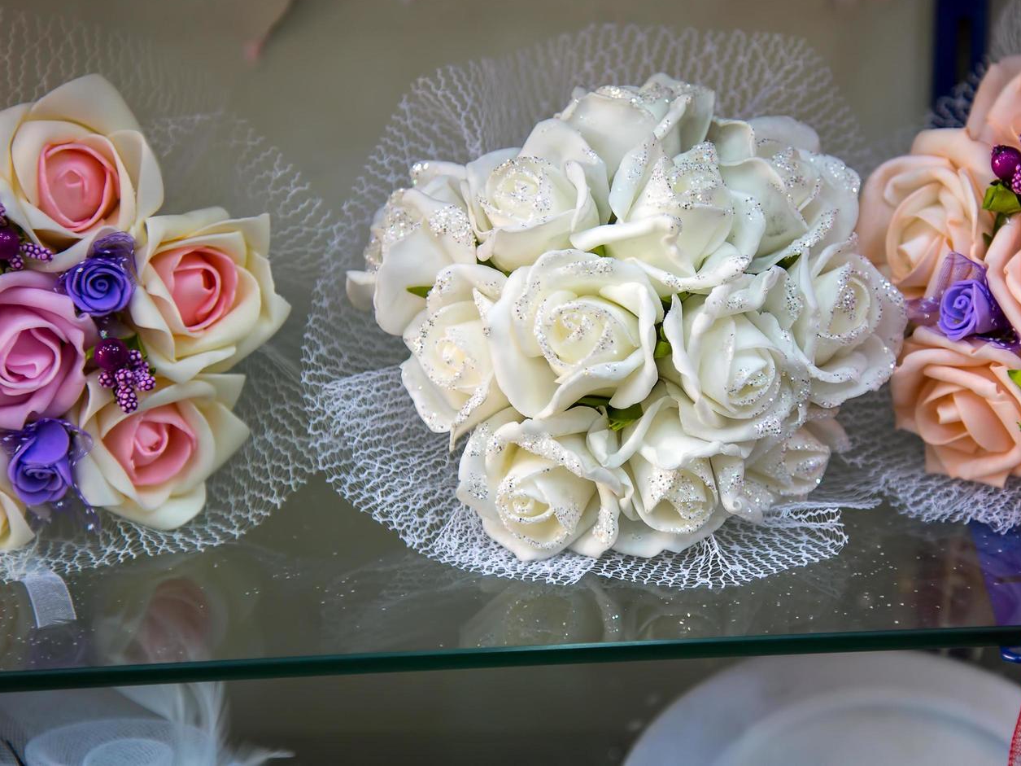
Question: What's the length of the vector from the white rose at (x=70, y=166) to the white mesh wrap at (x=472, y=131)?
Answer: approx. 17.9 cm

Question: camera to the white mesh wrap at (x=472, y=131) distance pls
Answer: approx. 77.3 cm

Question: Along the viewing direction, how far away is the white rose at (x=70, y=166)?
Answer: approx. 70.8 cm

Question: 100 cm: is pixel (x=66, y=564) farther than that from the camera?
Answer: no

Question: Where along the depth axis is pixel (x=341, y=588), counting from the camera?
Answer: approx. 72.0 cm

Question: Give me the direct distance from pixel (x=66, y=564) to pixel (x=341, y=588).
Answer: approx. 12.5 cm

